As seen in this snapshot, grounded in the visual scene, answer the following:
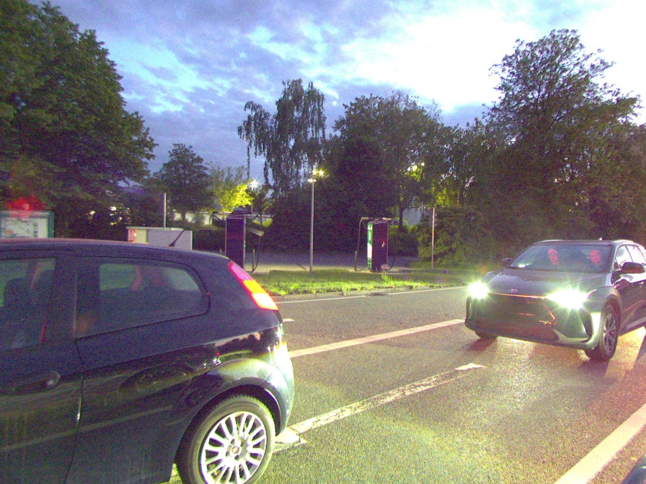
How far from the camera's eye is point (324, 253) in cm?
3491

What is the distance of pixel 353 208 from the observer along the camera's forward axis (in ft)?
115

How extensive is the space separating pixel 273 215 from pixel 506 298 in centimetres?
3071

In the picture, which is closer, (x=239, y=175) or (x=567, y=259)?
(x=567, y=259)

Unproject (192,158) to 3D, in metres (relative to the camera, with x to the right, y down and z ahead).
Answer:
(-14.36, -8.86, 46.72)

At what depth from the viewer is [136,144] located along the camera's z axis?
2257 centimetres

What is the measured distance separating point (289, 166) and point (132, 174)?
13.8m

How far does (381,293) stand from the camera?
12.5m

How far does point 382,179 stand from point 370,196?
4512 millimetres

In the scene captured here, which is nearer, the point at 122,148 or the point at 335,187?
the point at 122,148

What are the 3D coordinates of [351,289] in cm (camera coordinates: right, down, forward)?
(84, 134, 1251)

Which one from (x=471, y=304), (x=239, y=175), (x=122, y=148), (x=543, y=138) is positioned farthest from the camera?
(x=239, y=175)

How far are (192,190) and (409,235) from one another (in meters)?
23.1

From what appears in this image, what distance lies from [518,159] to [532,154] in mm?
2520

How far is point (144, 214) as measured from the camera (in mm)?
35010

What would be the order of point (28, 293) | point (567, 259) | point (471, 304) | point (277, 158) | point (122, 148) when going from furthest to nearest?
point (277, 158), point (122, 148), point (567, 259), point (471, 304), point (28, 293)

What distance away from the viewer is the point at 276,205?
35.1 m

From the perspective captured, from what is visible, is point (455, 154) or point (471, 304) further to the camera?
point (455, 154)

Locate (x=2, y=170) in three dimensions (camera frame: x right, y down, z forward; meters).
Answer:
(-12.50, -2.68, 16.45)

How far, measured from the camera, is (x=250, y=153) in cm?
3501

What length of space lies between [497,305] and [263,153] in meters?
31.0

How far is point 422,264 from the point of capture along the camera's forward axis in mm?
23154

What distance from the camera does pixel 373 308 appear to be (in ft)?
32.0
